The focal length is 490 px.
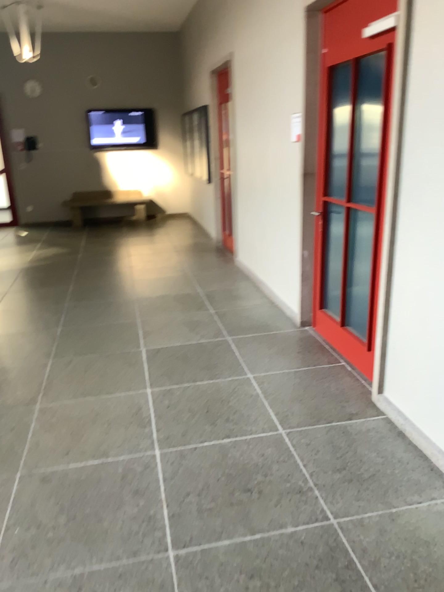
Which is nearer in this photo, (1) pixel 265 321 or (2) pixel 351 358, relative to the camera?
(2) pixel 351 358

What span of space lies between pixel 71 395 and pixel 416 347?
6.97 ft

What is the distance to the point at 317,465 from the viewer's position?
2.43 metres

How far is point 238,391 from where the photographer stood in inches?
124

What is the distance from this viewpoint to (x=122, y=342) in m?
4.00

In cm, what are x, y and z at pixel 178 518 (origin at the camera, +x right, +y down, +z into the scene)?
(-20, 97, 213)

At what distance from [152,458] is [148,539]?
0.54m

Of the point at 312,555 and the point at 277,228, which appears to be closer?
the point at 312,555

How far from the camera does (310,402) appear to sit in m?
2.99

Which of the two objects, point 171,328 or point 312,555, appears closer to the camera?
point 312,555

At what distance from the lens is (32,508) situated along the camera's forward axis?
7.26 feet

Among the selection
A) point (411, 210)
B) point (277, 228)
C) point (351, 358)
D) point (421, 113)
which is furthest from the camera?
point (277, 228)

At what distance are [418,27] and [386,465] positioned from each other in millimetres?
2073

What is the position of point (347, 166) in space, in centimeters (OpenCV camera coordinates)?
(97, -100, 385)

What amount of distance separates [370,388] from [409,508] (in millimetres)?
1011

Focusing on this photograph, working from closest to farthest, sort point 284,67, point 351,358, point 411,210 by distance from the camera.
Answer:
1. point 411,210
2. point 351,358
3. point 284,67

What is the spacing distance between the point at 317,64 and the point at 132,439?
108 inches

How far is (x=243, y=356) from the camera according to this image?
365 centimetres

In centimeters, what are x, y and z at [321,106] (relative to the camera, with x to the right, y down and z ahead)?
(69, -131, 341)

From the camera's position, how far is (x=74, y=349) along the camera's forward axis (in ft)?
12.8

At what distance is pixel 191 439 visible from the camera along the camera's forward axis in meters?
2.67

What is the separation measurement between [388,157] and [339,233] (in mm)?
1512

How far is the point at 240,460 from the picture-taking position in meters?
2.49
